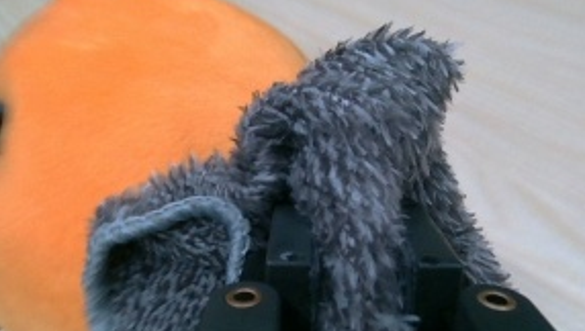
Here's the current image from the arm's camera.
Where along the depth axis is the cloth @ <348, 142>, counting from the camera? (Unit: cm) Leave out the unit.
8.0
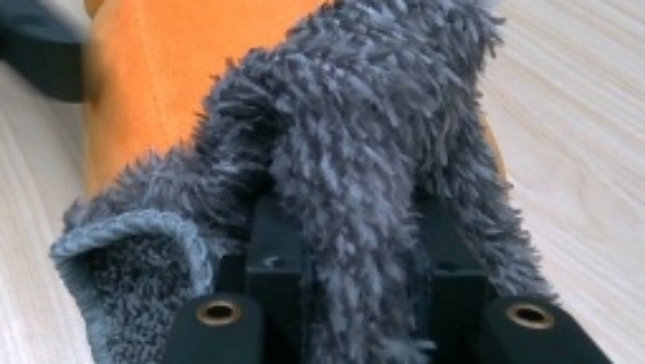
Where along the depth axis is the spot at <461, 312>, counting from the camera? (Unit: cm) Leave out the unit.
7.2
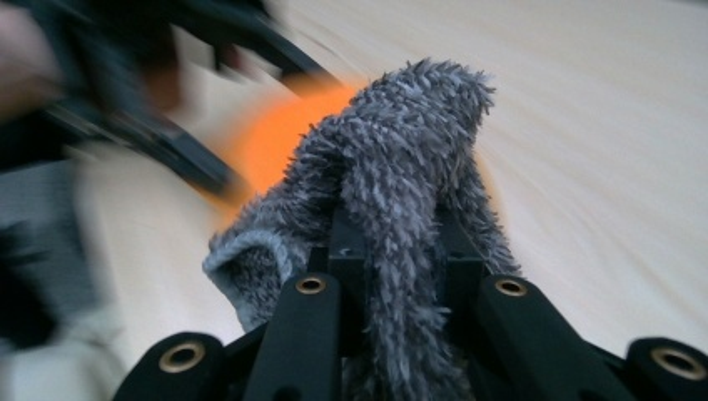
Where along the depth axis is the cloth @ <401, 142>, counting from the camera? (Unit: cm) Leave out the unit.
7.2
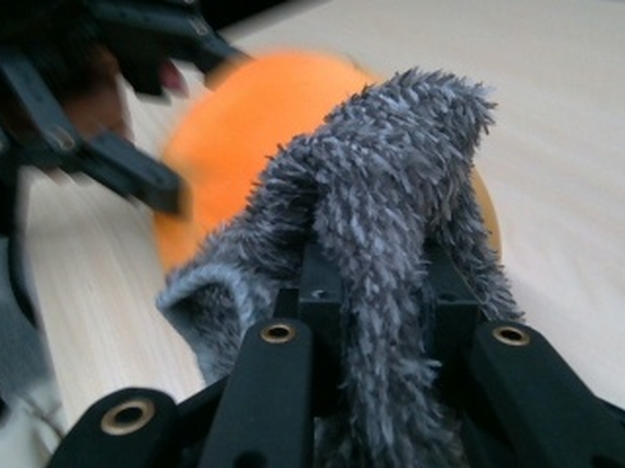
Where along the depth axis is the fuzzy grey cloth @ <383, 184>, counting from the camera? (Unit: cm) Leave out the unit.
7.7
